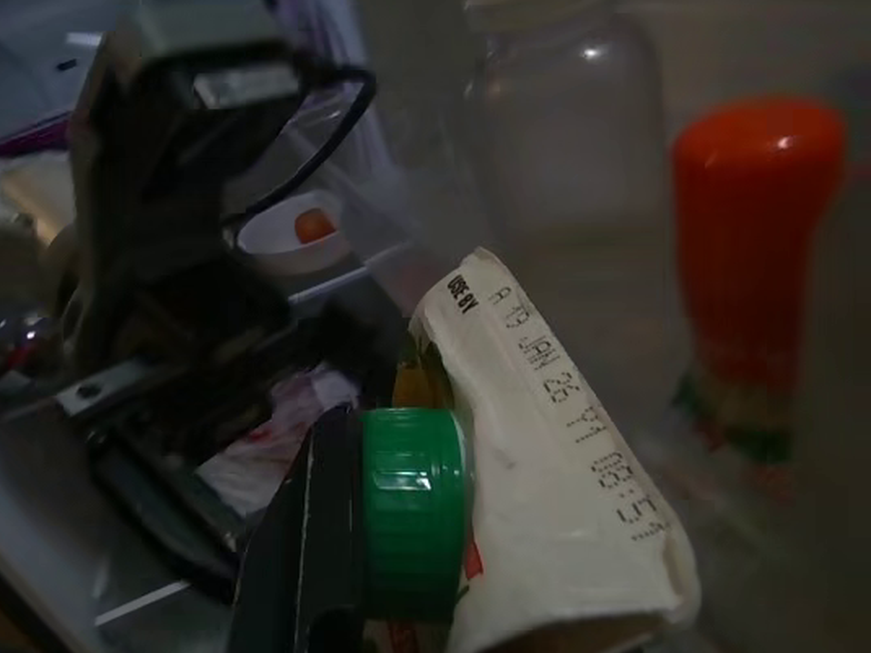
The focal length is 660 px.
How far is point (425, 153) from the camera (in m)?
0.426
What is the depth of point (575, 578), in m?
0.062
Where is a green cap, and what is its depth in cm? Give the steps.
Pixel: (412, 471)
Endpoints: (415, 409), (415, 621)
Span in pixels = 621 − 409 = 212 px
True span ≈ 2.5 cm
Distance = focal length × true span ÷ span in pixels = 660 × 2.5 ÷ 212 = 7.8 cm
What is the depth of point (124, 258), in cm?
17.8
